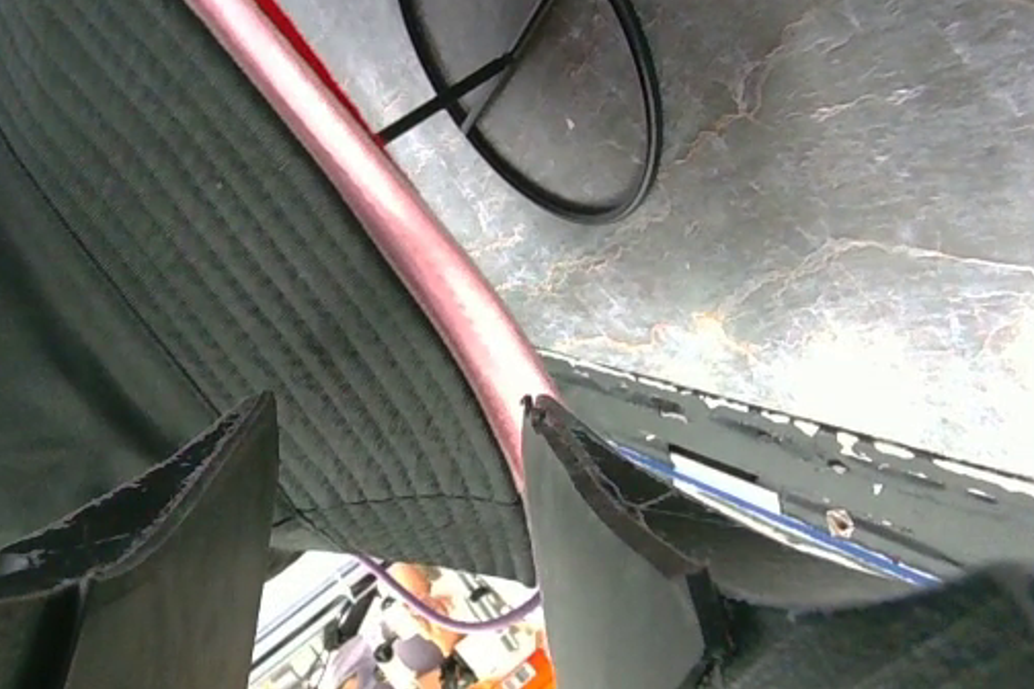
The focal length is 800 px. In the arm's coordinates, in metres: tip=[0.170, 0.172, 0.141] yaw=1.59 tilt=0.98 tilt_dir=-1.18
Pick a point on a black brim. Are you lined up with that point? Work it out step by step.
Black brim: at (165, 247)
Where the gripper would land if lowered vertically: (878, 84)
Gap right in the picture: about -0.055 m
Gap up in the picture: about 0.004 m
Picture right, in the arm's axes = (cos(yaw), sin(yaw)) = (cos(1.59), sin(1.59)) = (-0.019, 1.000)
Picture up, in the arm's axes = (-sin(yaw), cos(yaw)) = (-1.000, -0.019)
Move = gap right * picture right + gap up * picture up = -0.055 * (-0.019, 1.000) + 0.004 * (-1.000, -0.019) = (-0.003, -0.055) m
Goal = tip + move = (0.170, 0.172) + (-0.003, -0.055) = (0.167, 0.117) m
Distance to move = sqrt((-0.003)^2 + (-0.055)^2) = 0.055 m
Lined up (within 0.02 m)? 0.055 >= 0.02, so no
